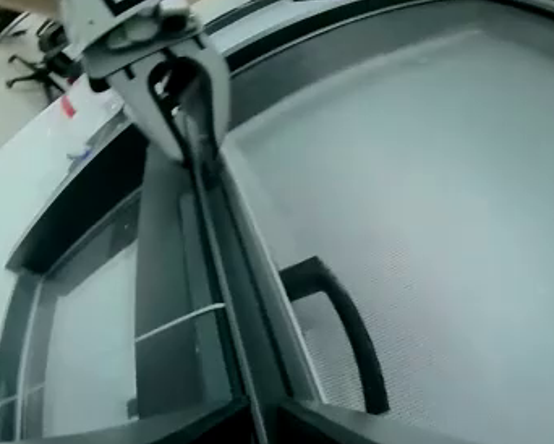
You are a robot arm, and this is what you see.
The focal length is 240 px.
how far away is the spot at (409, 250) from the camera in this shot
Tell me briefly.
Looks like 8.0 inches.

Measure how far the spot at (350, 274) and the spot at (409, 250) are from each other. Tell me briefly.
Around 2.2 inches, point to point.

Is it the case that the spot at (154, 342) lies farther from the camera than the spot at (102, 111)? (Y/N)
N

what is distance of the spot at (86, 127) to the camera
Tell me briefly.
It's 38.0 inches away.

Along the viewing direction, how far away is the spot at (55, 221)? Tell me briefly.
The spot at (55, 221) sits about 19.0 inches away.

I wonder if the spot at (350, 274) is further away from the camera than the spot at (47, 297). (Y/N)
N

